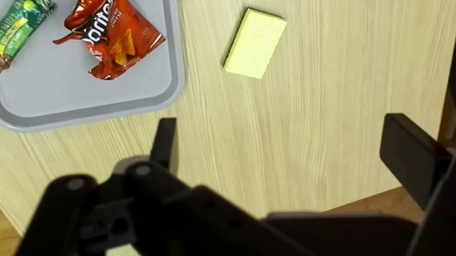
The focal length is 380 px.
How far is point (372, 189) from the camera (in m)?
0.918
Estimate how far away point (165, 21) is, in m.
0.579
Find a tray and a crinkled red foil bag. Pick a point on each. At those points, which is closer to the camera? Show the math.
Tray: at (44, 96), depth ≈ 59.6 cm
Crinkled red foil bag: at (107, 23), depth ≈ 49.6 cm
Depths: 49.6 < 59.6
Answer: crinkled red foil bag
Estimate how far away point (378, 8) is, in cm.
66.1
